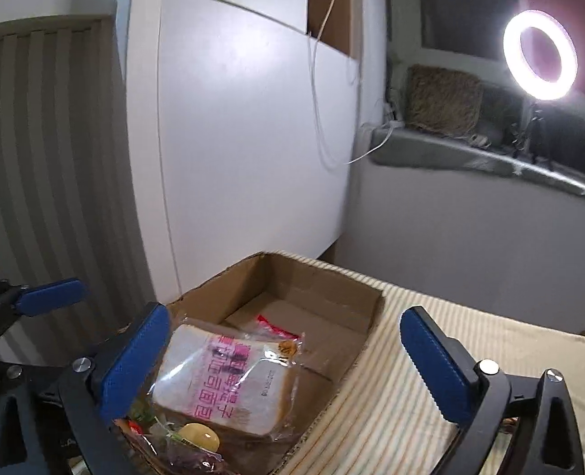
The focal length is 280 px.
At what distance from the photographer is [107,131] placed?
22.0cm

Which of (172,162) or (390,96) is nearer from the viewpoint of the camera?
(172,162)

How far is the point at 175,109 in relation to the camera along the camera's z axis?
0.794ft

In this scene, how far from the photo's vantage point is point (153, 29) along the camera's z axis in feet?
0.58

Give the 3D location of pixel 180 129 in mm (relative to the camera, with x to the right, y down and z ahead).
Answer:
(-116, -112, 257)

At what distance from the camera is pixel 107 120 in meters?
0.21

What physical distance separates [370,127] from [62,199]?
2.389 ft

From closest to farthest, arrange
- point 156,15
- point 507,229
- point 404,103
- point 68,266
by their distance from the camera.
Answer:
point 156,15 → point 68,266 → point 507,229 → point 404,103

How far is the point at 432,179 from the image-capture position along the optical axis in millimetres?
659

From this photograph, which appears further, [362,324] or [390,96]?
[390,96]

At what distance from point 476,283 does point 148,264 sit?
813 millimetres

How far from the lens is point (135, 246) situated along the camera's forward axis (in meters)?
0.26

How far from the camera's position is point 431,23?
97.0cm

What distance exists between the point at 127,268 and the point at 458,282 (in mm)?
810

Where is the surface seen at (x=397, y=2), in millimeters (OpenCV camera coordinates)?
(559, -1204, 978)

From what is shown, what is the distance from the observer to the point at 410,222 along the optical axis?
2.403 feet

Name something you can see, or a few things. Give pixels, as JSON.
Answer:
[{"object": "clear bread wrapper", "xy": [228, 375]}]

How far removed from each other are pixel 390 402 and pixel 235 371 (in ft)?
0.48
